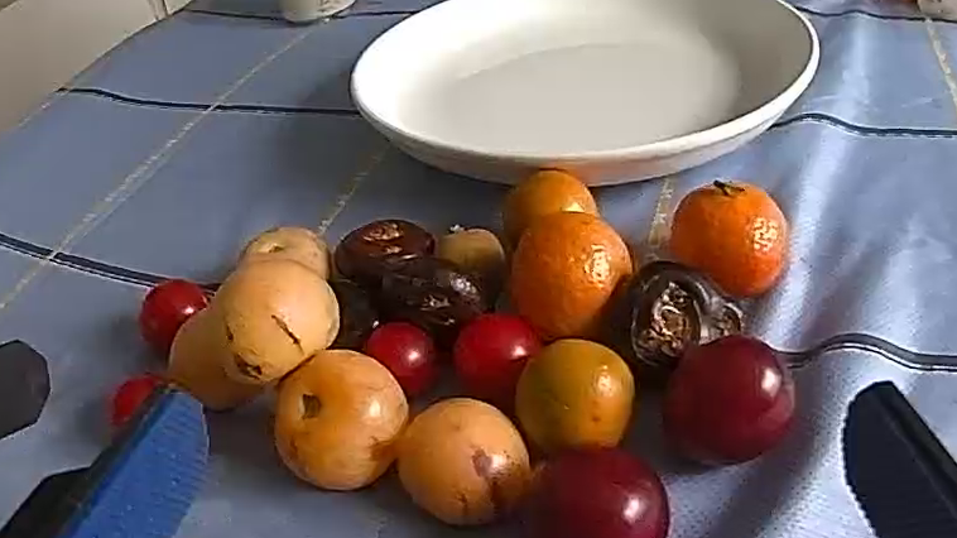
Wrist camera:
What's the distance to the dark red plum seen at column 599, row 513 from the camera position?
Approximately 18.5 cm.
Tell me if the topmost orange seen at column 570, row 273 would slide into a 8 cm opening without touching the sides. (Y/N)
Y
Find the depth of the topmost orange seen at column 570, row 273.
Roughly 25.9 cm.
